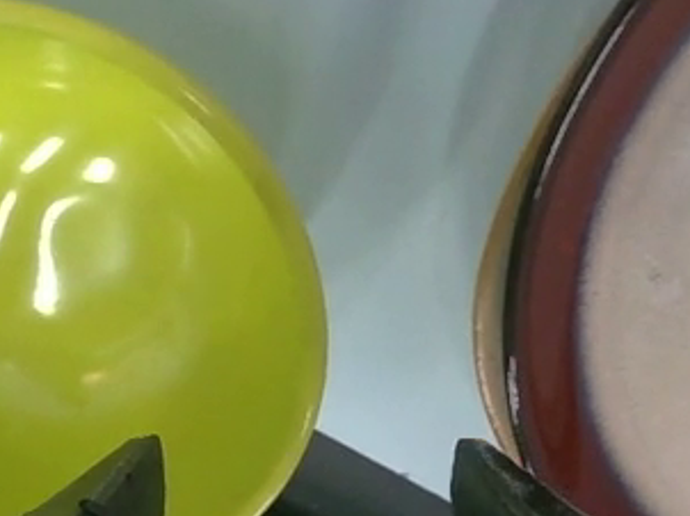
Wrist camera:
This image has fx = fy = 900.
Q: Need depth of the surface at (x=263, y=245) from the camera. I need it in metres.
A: Its depth is about 0.156 metres.
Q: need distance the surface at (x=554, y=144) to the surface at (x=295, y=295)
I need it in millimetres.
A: That's roughly 51 millimetres.
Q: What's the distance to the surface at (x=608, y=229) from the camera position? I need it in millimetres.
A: 174 millimetres from the camera.
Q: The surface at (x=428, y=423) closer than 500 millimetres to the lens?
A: yep
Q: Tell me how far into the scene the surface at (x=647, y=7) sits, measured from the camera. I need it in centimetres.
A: Looks like 14.8 centimetres.
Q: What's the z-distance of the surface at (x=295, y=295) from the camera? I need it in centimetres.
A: Roughly 14.9 centimetres.
